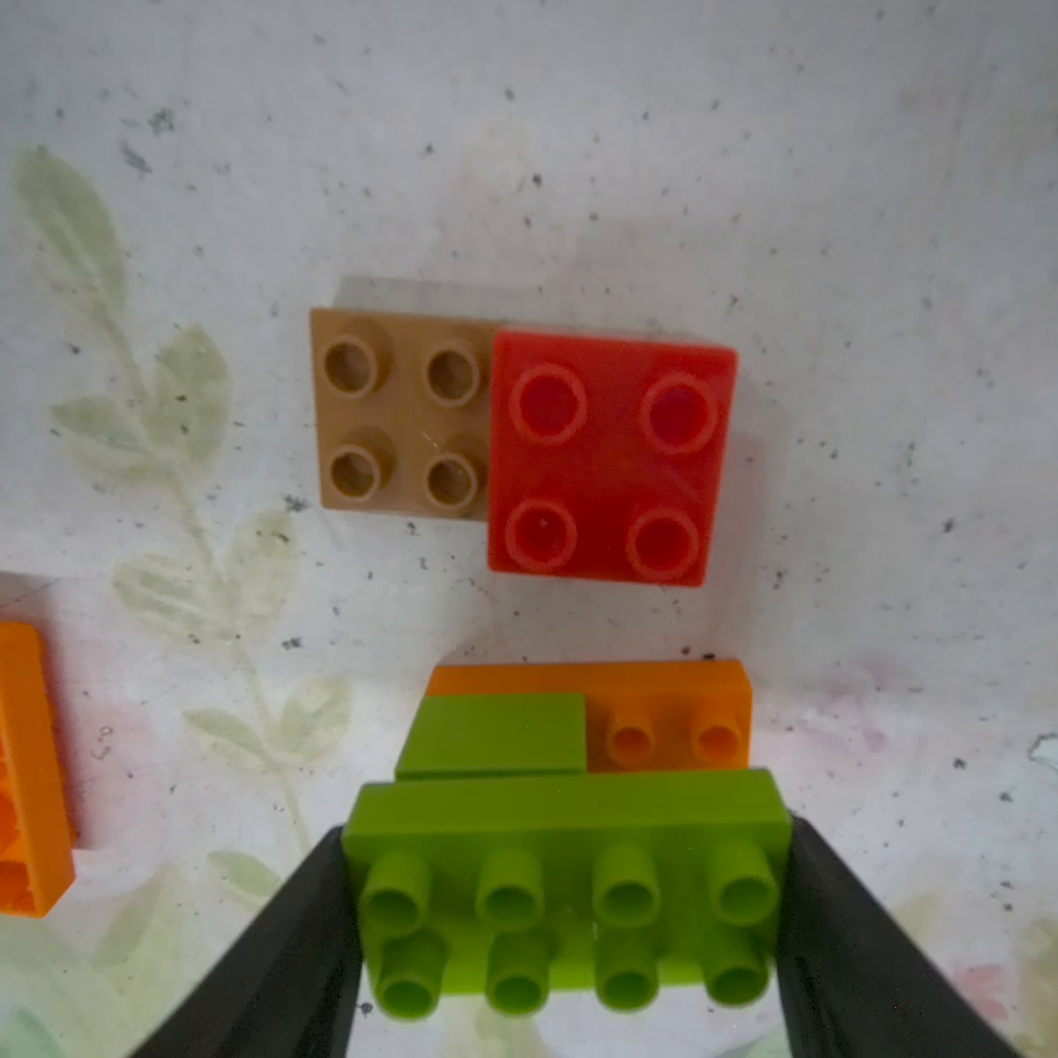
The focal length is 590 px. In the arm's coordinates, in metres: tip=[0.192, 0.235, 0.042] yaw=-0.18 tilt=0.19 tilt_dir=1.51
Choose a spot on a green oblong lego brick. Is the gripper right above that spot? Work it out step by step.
Green oblong lego brick: at (570, 905)
Going straight down, the gripper lands at: (564, 855)
Offset right in the picture ≈ 0.002 m
Offset up in the picture ≈ 0.001 m
Picture right, in the arm's axes = (cos(yaw), sin(yaw)) = (cos(-0.18), sin(-0.18)) = (0.984, -0.179)
Picture up, in the arm's axes = (-sin(yaw), cos(yaw)) = (0.179, 0.984)
Move = offset right × picture right + offset up × picture up = 0.002 × (0.984, -0.179) + 0.001 × (0.179, 0.984) = (0.002, 0.001) m
New position = tip + move = (0.192, 0.235) + (0.002, 0.001) = (0.194, 0.236) m
Length of the move = √(0.002² + 0.001²) = 0.002 m
Lined up (within 0.02 m)? 0.002 < 0.02, so yes
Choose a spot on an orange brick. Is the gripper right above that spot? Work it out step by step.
Orange brick: at (674, 710)
Going straight down, the gripper lands at: (564, 855)
Offset right in the picture ≈ 0.020 m
Offset up in the picture ≈ 0.012 m
Picture right, in the arm's axes = (cos(yaw), sin(yaw)) = (cos(-0.18), sin(-0.18)) = (0.984, -0.179)
Picture up, in the arm's axes = (-sin(yaw), cos(yaw)) = (0.179, 0.984)
Move = offset right × picture right + offset up × picture up = 0.020 × (0.984, -0.179) + 0.012 × (0.179, 0.984) = (0.022, 0.008) m
New position = tip + move = (0.192, 0.235) + (0.022, 0.008) = (0.214, 0.243) m
Length of the move = √(0.022² + 0.008²) = 0.023 m
Lined up (within 0.02 m)? 0.023 ≥ 0.02, so no
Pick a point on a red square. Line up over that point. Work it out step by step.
Red square: at (609, 459)
Going straight down, the gripper lands at: (564, 855)
Offset right in the picture ≈ 0.006 m
Offset up in the picture ≈ 0.060 m
Picture right, in the arm's axes = (cos(yaw), sin(yaw)) = (cos(-0.18), sin(-0.18)) = (0.984, -0.179)
Picture up, in the arm's axes = (-sin(yaw), cos(yaw)) = (0.179, 0.984)
Move = offset right × picture right + offset up × picture up = 0.006 × (0.984, -0.179) + 0.060 × (0.179, 0.984) = (0.017, 0.058) m
New position = tip + move = (0.192, 0.235) + (0.017, 0.058) = (0.209, 0.293) m
Length of the move = √(0.017² + 0.058²) = 0.060 m
Already lined up (within 0.02 m)? 0.060 ≥ 0.02, so no
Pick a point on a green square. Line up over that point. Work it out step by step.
Green square: at (493, 736)
Going straight down, the gripper lands at: (564, 855)
Offset right in the picture ≈ -0.013 m
Offset up in the picture ≈ 0.013 m
Picture right, in the arm's axes = (cos(yaw), sin(yaw)) = (cos(-0.18), sin(-0.18)) = (0.984, -0.179)
Picture up, in the arm's axes = (-sin(yaw), cos(yaw)) = (0.179, 0.984)
Move = offset right × picture right + offset up × picture up = -0.013 × (0.984, -0.179) + 0.013 × (0.179, 0.984) = (-0.010, 0.015) m
New position = tip + move = (0.192, 0.235) + (-0.010, 0.015) = (0.182, 0.250) m
Length of the move = √((-0.010)² + 0.015²) = 0.018 m
Already lined up (within 0.02 m)? 0.018 < 0.02, so yes
